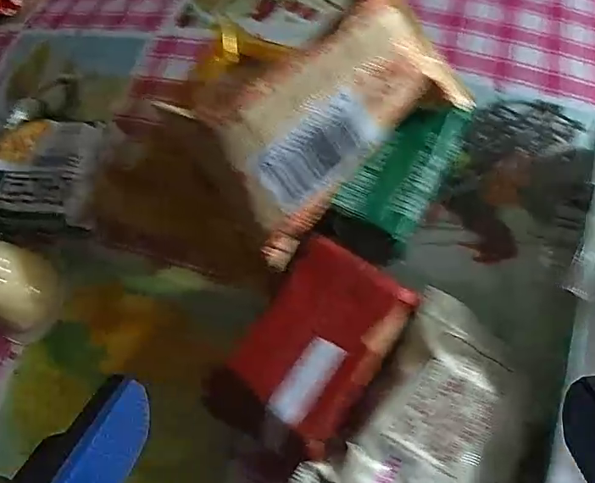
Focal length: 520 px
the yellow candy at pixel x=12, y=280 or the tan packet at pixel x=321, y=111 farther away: the yellow candy
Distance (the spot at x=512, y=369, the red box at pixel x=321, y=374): 68 millimeters
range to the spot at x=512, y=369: 168 millimeters
